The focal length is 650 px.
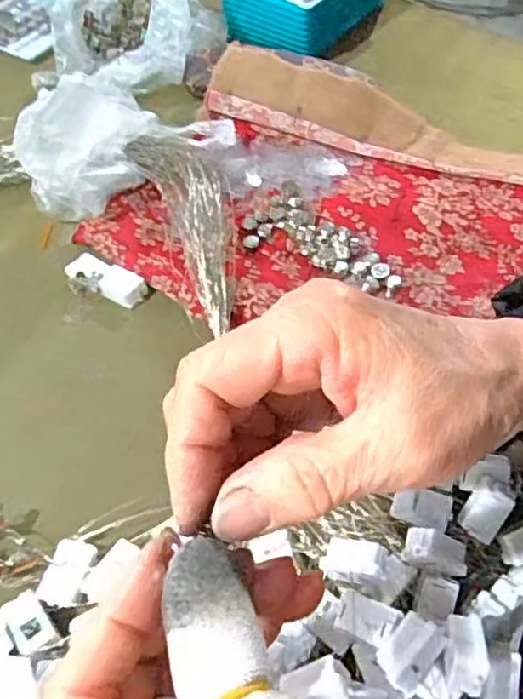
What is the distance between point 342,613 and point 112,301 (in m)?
0.23

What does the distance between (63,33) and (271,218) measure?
0.900 feet

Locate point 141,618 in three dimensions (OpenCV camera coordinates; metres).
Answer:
(-0.031, 0.071, 0.182)

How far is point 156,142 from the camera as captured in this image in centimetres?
43.8

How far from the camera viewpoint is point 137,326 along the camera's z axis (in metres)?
0.40

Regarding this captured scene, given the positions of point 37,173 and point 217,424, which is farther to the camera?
point 37,173

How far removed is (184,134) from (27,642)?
325mm

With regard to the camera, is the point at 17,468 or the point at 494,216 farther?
the point at 494,216

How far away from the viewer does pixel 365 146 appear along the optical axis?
1.457 ft

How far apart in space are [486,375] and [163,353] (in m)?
0.23

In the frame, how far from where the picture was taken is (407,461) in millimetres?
171

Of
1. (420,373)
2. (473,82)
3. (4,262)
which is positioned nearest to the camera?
(420,373)

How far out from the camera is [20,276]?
43.6cm

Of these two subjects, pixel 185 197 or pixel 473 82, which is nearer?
pixel 185 197

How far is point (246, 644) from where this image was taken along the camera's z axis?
0.550 ft

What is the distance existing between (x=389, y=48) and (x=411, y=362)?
1.514ft

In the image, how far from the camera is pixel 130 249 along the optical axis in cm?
42.6

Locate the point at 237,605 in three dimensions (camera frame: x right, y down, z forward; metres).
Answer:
(-0.005, 0.065, 0.174)

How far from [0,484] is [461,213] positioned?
1.020ft

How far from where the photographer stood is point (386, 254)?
40.1cm

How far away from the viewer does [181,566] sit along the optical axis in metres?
0.18

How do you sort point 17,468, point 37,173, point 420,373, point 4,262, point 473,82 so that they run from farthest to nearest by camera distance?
point 473,82 → point 4,262 → point 37,173 → point 17,468 → point 420,373

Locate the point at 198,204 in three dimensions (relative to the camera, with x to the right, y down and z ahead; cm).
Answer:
(-3.7, -8.9, 39.4)
